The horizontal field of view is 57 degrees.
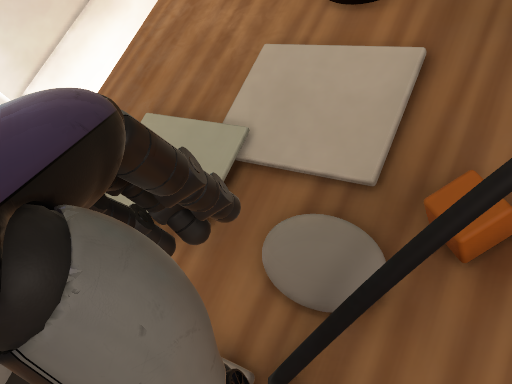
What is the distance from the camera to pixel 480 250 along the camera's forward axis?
39.4 cm

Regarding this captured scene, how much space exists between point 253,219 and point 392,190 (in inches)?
5.98

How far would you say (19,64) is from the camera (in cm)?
246.3

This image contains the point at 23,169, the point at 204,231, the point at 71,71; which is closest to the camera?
the point at 23,169

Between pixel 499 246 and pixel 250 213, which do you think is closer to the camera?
pixel 499 246

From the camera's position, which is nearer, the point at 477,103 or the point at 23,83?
the point at 477,103

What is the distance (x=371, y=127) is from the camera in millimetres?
501

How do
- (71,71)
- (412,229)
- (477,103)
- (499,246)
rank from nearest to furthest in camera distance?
(499,246) → (412,229) → (477,103) → (71,71)

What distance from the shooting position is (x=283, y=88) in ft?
1.92

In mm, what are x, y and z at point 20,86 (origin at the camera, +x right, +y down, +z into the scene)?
(-1247, -559, 2489)

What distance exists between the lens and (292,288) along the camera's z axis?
0.44 metres

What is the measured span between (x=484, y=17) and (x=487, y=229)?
0.28 metres

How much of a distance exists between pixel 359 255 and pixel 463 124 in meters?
0.18

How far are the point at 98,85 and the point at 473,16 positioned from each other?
1998 mm

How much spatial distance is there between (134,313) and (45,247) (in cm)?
2.9

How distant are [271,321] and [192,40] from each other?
47.5cm

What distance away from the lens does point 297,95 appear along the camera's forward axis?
1.867 ft

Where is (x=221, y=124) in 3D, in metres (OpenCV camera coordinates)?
(-0.043, -0.084, 0.588)

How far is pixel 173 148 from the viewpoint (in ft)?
0.86

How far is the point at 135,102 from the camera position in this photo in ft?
2.36

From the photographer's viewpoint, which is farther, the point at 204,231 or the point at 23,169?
the point at 204,231

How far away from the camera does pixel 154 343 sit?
131 millimetres

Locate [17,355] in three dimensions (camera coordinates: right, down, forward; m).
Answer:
(-0.060, 0.041, 0.119)
